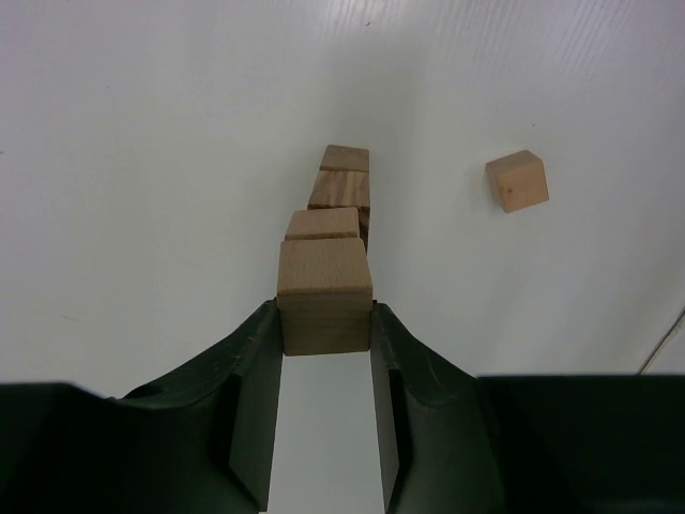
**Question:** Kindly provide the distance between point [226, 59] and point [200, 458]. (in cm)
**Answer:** 27.3

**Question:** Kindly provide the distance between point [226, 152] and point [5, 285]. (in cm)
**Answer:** 24.3

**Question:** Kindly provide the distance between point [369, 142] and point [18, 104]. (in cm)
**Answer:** 25.1

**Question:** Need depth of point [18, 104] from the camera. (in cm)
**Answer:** 29.5

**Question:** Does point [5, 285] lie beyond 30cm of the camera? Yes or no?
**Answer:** yes

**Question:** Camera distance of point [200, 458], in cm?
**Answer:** 6.4

